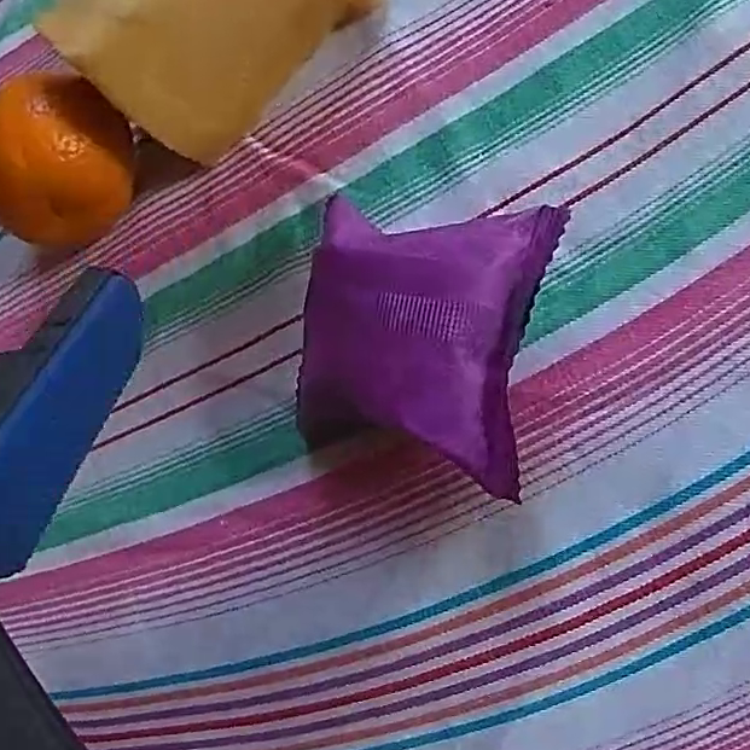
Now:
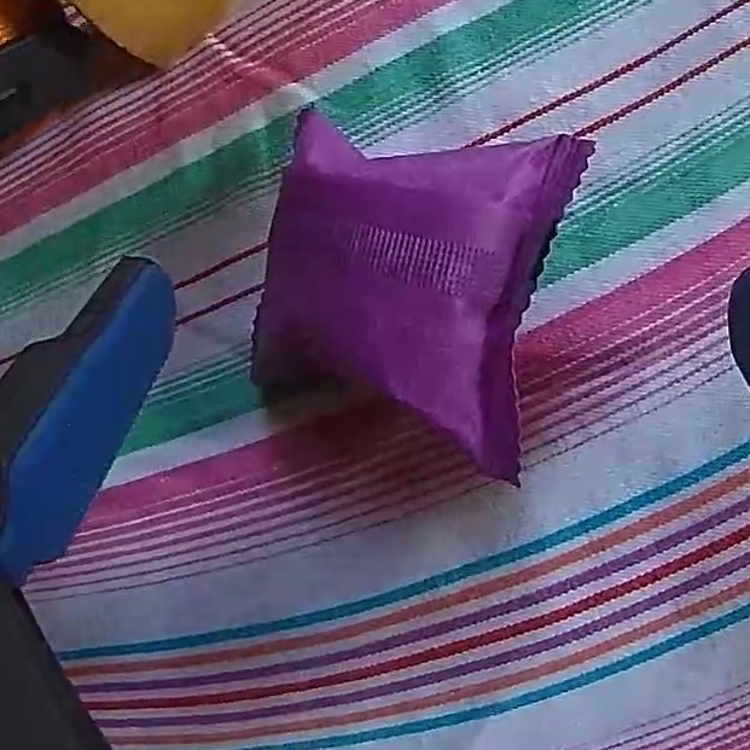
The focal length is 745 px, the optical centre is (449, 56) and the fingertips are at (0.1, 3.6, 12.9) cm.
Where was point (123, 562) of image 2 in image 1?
[186, 597]
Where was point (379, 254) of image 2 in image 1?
[394, 315]
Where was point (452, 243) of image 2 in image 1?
[453, 302]
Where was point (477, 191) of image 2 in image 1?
[472, 257]
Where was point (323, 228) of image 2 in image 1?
[347, 297]
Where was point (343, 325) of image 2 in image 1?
[366, 377]
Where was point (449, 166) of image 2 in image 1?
[449, 237]
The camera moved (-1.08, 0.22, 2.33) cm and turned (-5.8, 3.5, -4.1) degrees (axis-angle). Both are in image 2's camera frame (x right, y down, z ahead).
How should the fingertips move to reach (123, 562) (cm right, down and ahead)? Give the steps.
In image 1: (186, 597)
Lens distortion: too large to triangulate
Depth: about 12.7 cm
Right of the camera: about -7.3 cm
Down from the camera: about 11.4 cm
Offset = (right, down, depth) - fingertips = (-7.3, 11.4, 12.7) - (0.1, 3.6, 12.9) = (-7.4, 7.8, -0.2) cm
Would closing now pinch that exact spot? no
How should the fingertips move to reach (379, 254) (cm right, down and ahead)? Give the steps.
In image 1: (394, 315)
Lens distortion: small
With the camera's turn undone = (394, 315) rotated by (5.8, -3.5, 4.1) degrees = (335, 229)
Parallax in x = 335 - 379 = -44 px
Pixels from centre = 335 - 449 = -114 px
Depth = (focal length * move right - pixels from centre * move ahead) / parallax = (745 * (-1.08) - (-114) * 2.33) / (-44) = (-804.6 - (-265.62)) / (-44) = -538.98 / (-44) = 12.2 cm
Right of the camera = (x - centre x) * depth / focal length = (379 - 449) * 12.2 / 745 = -1.1 cm
Down from the camera = (y - centre y) * depth / focal length = (254 - 56) * 12.2 / 745 = 3.2 cm
Offset = (right, down, depth) - fingertips = (-1.1, 3.2, 12.2) - (0.1, 3.6, 12.9) = (-1.2, -0.4, -0.7) cm
Would closing now pinch that exact spot? yes
